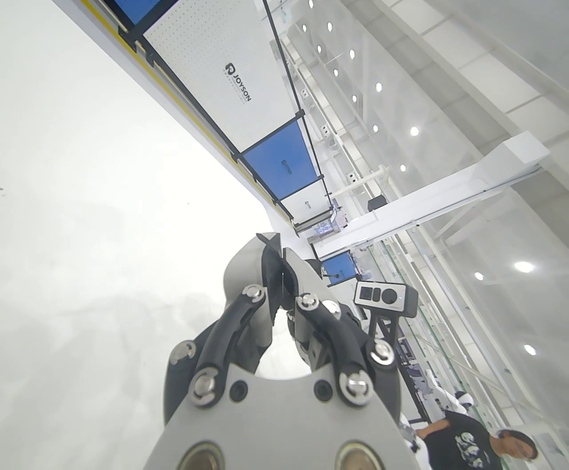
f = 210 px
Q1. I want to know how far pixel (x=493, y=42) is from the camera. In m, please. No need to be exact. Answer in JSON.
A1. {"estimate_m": 2.2}

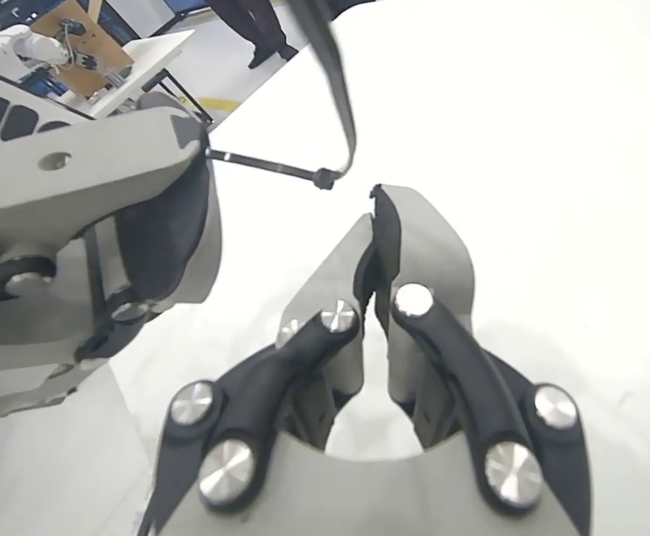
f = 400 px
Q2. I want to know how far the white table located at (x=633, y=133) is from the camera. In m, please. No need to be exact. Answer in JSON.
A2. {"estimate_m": 0.2}

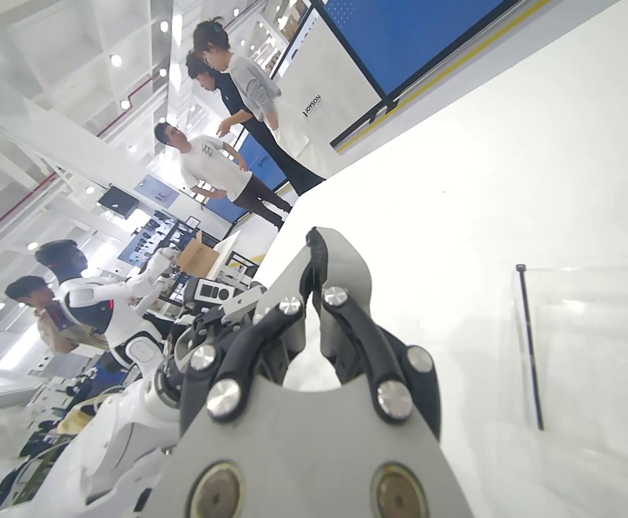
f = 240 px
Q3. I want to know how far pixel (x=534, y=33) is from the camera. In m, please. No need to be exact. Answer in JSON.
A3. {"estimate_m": 1.3}

